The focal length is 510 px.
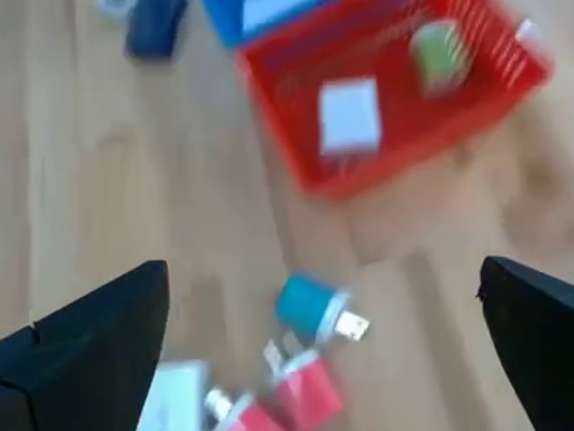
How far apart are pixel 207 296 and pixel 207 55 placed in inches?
7.50

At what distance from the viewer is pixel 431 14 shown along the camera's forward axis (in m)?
0.36

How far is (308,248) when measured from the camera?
32.8 cm

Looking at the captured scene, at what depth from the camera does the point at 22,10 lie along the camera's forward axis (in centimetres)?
45.7

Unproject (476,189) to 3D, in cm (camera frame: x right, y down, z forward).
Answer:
(12.0, -1.7, 31.8)

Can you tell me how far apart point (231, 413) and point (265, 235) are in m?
0.11

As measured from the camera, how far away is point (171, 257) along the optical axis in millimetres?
346

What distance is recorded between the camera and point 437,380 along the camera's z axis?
0.942 feet

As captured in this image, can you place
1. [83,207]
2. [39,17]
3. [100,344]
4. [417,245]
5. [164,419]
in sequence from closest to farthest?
[100,344] → [164,419] → [417,245] → [83,207] → [39,17]

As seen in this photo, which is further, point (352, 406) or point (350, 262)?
point (350, 262)

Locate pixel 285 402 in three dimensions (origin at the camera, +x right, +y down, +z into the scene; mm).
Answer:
(-1, 100, 273)

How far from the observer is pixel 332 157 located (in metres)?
0.33

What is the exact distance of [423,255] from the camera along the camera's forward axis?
311mm

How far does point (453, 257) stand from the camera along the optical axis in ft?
1.01

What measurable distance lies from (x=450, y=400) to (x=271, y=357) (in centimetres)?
10.5

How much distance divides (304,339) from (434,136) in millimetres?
142

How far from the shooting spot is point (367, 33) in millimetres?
351

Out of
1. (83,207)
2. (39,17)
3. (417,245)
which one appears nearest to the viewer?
(417,245)

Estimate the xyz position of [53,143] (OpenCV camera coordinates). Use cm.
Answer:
(-18.4, -5.6, 39.9)

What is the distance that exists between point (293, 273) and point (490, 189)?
0.14 meters

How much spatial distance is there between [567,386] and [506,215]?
0.25 metres

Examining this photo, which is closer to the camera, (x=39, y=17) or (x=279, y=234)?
(x=279, y=234)

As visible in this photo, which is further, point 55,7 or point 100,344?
point 55,7
